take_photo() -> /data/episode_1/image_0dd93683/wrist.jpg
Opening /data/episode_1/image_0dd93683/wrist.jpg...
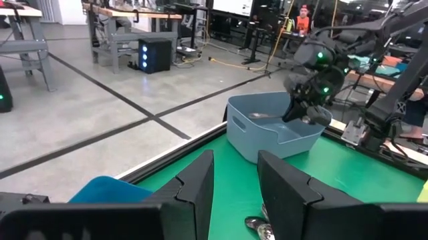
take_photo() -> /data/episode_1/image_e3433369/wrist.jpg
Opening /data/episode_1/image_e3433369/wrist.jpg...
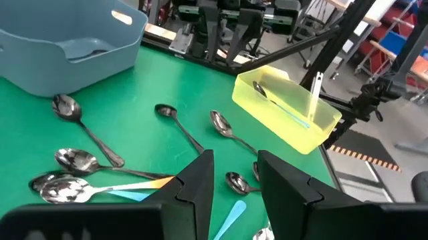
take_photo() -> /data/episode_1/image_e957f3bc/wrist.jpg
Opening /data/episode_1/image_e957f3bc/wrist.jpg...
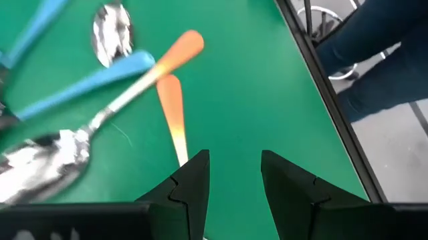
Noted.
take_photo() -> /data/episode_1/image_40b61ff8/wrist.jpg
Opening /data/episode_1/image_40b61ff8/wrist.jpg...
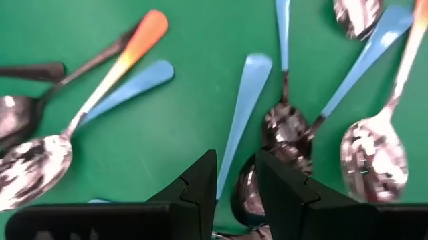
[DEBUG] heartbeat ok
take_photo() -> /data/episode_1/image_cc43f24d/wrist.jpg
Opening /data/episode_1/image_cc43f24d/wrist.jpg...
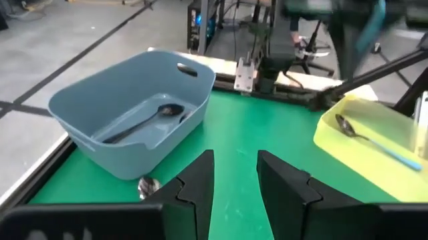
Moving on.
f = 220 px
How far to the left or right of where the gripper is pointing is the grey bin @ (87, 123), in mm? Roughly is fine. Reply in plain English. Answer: The lateral offset of the grey bin @ (87, 123) from the gripper fingertips is 255 mm to the left.
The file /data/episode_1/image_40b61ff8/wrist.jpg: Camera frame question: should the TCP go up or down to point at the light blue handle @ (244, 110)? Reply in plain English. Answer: Judging by the wrist camera, the tool tip reaches alignment with the light blue handle @ (244, 110) by moving up.
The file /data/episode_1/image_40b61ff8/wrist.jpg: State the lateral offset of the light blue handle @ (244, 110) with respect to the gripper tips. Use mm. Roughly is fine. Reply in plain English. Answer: The left-right offset of the light blue handle @ (244, 110) with respect to the end effector is 9 mm to the right.
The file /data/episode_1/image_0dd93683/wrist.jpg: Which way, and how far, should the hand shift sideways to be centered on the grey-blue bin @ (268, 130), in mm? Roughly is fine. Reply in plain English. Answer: Lining my fingers up with the grey-blue bin @ (268, 130) takes a sideways move of 100 mm to the right.
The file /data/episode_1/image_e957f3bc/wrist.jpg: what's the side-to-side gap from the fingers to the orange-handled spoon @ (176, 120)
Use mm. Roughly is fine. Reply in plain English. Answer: In the left-right direction, the orange-handled spoon @ (176, 120) is displaced from the claw by 44 mm to the left.
